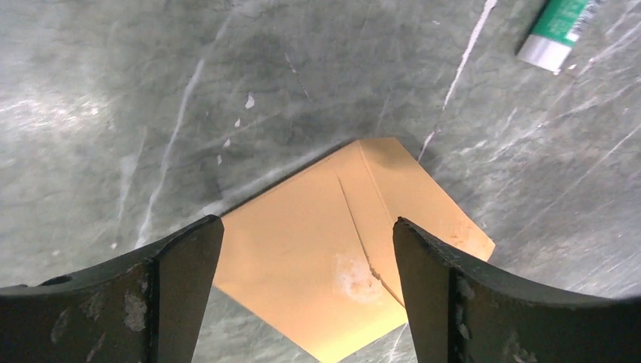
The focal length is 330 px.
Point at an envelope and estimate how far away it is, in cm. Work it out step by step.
Pixel: (308, 271)
Opposite edges: (255, 314), (432, 179)
Apparent size = √((432 − 255)² + (314 − 179)²) = 223 px
Physical size ≈ 14.7 cm
Depth = focal length × physical size / apparent size = 330 × 14.7 / 223 = 21.8 cm
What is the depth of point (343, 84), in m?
0.145
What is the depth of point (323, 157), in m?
0.165
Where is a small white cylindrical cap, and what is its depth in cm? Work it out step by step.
Pixel: (543, 52)
Opposite edges: (523, 45), (564, 60)
Apparent size = √((564 − 523)² + (60 − 45)²) = 44 px
Physical size ≈ 2.0 cm
Depth = focal length × physical size / apparent size = 330 × 2.0 / 44 = 15.0 cm
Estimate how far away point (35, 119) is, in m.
0.113
